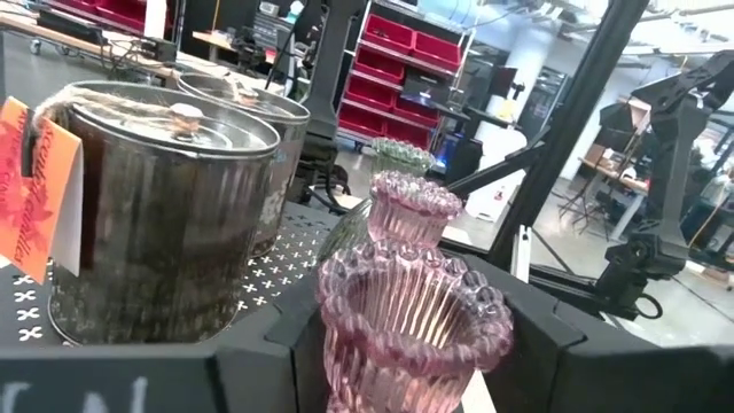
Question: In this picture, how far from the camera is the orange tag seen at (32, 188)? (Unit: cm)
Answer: Approx. 11.4 centimetres

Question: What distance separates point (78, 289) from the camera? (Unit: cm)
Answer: Approx. 13.3 centimetres

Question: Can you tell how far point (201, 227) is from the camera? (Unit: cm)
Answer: Approx. 13.1 centimetres

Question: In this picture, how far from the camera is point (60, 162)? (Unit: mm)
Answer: Approx. 109 millimetres

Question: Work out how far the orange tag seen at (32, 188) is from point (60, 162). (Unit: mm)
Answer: Approx. 15 millimetres

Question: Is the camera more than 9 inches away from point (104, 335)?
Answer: No

